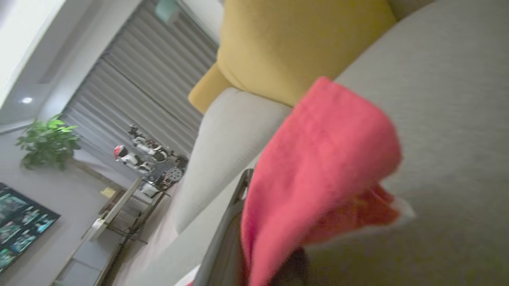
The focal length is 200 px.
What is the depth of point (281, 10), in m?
0.406
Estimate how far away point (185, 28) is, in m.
3.076
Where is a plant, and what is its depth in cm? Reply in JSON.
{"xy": [50, 141], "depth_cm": 253.2}
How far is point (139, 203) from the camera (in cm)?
308.3
